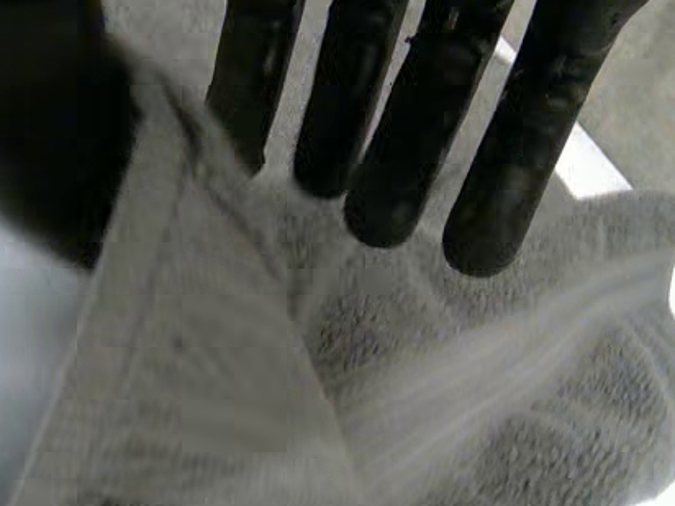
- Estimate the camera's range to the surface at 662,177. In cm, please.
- From the viewpoint of this photo, the surface at 662,177 is 58.0 cm away.
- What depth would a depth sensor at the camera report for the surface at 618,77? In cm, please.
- The depth of the surface at 618,77 is 59.9 cm.
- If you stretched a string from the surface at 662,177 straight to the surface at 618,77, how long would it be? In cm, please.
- The actual distance between the surface at 662,177 and the surface at 618,77 is close to 9.8 cm.
